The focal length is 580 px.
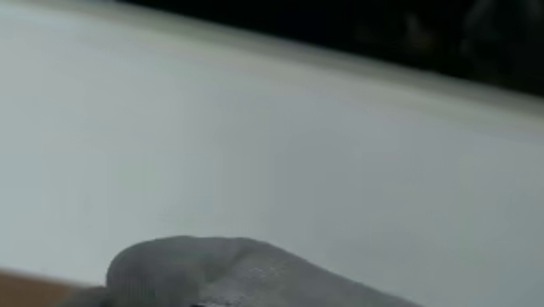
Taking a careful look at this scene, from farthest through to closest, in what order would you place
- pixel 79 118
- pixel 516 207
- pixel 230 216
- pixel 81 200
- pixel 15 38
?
pixel 516 207 > pixel 230 216 > pixel 81 200 > pixel 79 118 > pixel 15 38

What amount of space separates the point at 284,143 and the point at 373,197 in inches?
5.58

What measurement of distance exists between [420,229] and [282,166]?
0.687 feet

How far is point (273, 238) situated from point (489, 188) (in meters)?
0.276

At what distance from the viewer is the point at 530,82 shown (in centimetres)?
73.0

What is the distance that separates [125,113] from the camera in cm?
65.8

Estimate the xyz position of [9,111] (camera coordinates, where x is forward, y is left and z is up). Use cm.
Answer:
(63.2, 30.5, 4.8)

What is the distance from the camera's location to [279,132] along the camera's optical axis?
70.3 centimetres

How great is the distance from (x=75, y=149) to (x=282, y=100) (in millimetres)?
252

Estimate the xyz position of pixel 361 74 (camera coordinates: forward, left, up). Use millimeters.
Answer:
(685, -97, 90)

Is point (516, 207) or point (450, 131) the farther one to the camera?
point (516, 207)

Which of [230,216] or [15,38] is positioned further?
[230,216]

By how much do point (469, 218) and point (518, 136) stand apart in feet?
0.401

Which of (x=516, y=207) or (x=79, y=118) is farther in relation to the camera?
(x=516, y=207)

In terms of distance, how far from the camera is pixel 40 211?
702 mm

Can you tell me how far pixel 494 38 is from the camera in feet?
2.282

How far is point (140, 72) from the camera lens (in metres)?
0.637

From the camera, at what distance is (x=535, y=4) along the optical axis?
685 millimetres

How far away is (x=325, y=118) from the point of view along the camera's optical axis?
2.310 feet

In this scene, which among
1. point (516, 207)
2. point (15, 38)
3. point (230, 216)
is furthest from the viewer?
point (516, 207)

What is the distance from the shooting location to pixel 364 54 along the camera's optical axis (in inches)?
26.74

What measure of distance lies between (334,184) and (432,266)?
0.651 ft

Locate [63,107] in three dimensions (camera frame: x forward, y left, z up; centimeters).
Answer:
(64.1, 24.2, 5.2)
